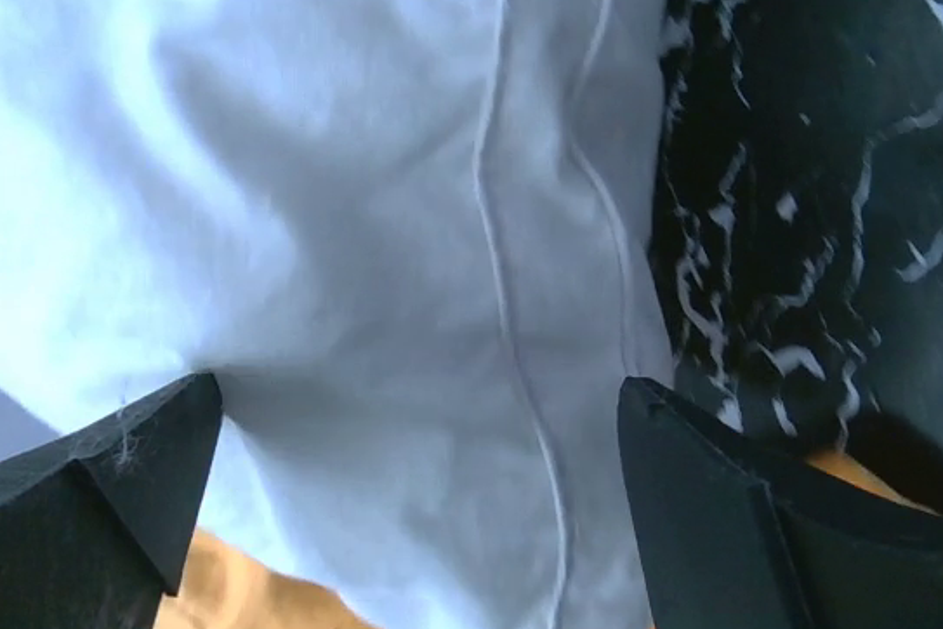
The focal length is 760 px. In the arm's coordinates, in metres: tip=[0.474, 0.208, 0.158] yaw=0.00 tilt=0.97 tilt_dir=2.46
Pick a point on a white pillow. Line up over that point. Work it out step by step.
White pillow: pixel (219, 124)
Where the gripper would land: (415, 389)
Offset right in the picture ~ -0.026 m
Offset up in the picture ~ 0.051 m
Picture right, in the arm's axes = (cos(yaw), sin(yaw)) = (cos(0.00), sin(0.00)) = (1.000, 0.000)
Picture up, in the arm's axes = (-sin(yaw), cos(yaw)) = (0.000, 1.000)
Move = offset right * picture right + offset up * picture up = -0.026 * (1.000, 0.000) + 0.051 * (0.000, 1.000) = (-0.026, 0.051) m
Target = tip + move = (0.474, 0.208) + (-0.026, 0.051) = (0.448, 0.259) m
Length of the move = sqrt((-0.026)**2 + 0.051**2) = 0.057 m
Already lined up (within 0.02 m)? 0.057 >= 0.02, so no
